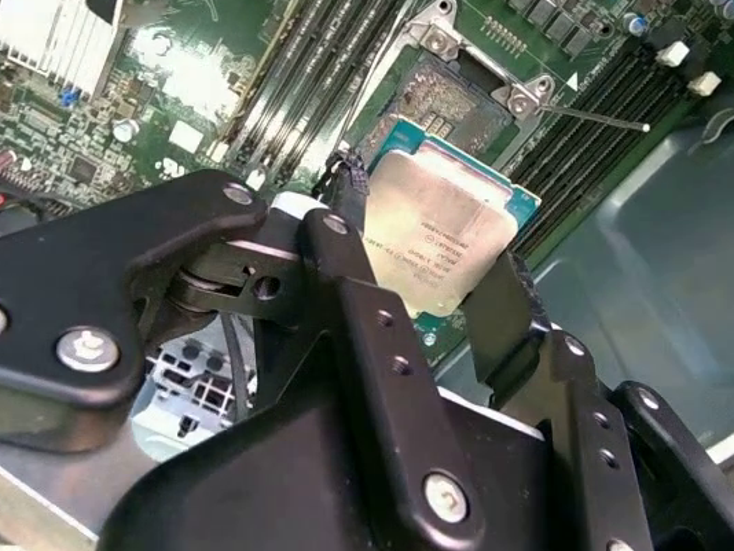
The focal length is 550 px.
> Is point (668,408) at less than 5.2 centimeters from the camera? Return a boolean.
False
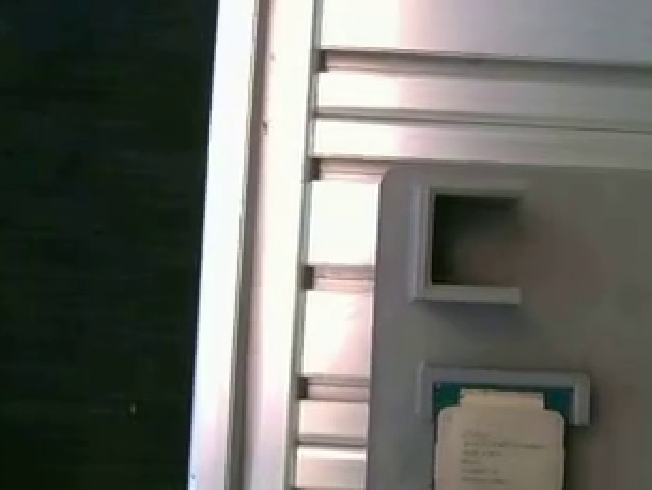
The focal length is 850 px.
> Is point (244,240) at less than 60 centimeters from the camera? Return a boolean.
True
